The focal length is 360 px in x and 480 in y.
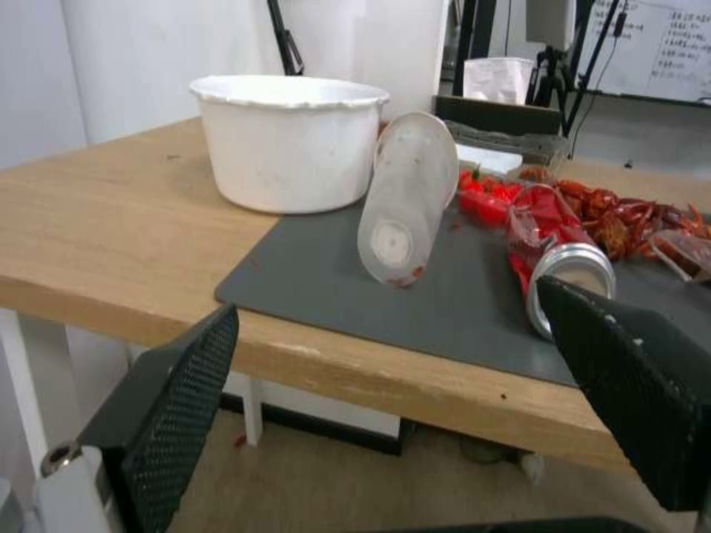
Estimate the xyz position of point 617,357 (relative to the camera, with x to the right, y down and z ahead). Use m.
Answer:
(0.060, 0.015, 0.081)

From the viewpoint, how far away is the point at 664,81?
2.16 m

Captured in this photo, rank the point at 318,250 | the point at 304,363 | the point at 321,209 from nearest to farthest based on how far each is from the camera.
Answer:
the point at 304,363
the point at 318,250
the point at 321,209

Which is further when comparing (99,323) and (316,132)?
(316,132)

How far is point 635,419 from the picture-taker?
0.252 ft

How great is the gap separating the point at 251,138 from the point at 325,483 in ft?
2.95

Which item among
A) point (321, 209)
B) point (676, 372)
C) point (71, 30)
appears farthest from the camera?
point (71, 30)

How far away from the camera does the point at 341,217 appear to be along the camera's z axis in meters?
0.39

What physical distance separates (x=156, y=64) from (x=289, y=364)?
0.88 m

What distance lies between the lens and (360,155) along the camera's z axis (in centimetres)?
39.5

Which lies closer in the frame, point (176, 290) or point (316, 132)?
point (176, 290)

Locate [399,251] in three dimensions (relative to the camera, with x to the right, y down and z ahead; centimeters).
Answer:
(3.5, -1.1, 27.6)

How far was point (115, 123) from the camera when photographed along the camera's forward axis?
0.94 meters

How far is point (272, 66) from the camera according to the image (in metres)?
0.82

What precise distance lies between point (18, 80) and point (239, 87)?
2.025 feet

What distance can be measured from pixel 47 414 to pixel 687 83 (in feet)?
10.13

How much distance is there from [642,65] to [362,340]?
9.057ft

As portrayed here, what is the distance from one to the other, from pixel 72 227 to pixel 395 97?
593 mm

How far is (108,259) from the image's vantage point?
0.961ft

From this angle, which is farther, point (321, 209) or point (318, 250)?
point (321, 209)

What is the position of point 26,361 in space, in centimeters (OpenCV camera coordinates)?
(-36.7, 7.7, 40.1)

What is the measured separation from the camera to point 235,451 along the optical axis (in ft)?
3.62

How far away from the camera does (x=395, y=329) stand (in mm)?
247
